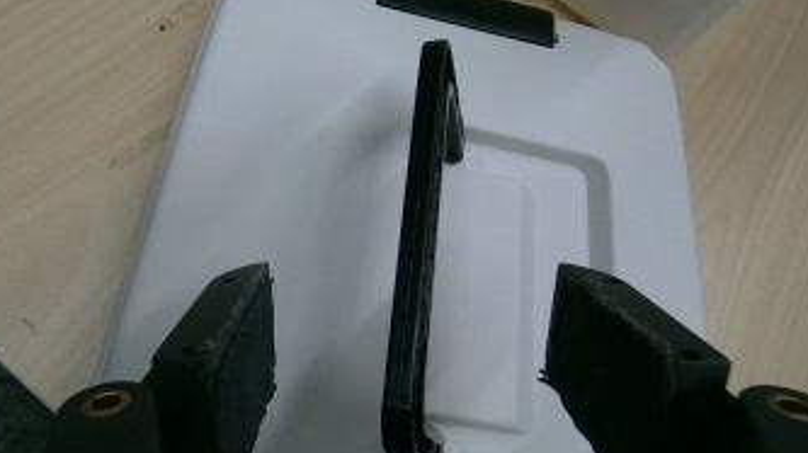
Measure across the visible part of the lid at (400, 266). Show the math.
True size ≈ 17.8 cm
Endpoints: (137, 266), (695, 266)
Size in the image = 695 - 137 = 558 px
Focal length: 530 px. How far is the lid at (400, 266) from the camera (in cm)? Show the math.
Depth = focal length · true size / size in the image = 530 · 17.8 / 558 = 16.9 cm
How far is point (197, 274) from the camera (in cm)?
14.8
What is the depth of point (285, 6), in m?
0.188
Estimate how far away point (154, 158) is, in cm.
18.2
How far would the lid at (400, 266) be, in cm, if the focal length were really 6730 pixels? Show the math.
Depth = focal length · true size / size in the image = 6730 · 17.8 / 558 = 214.7 cm
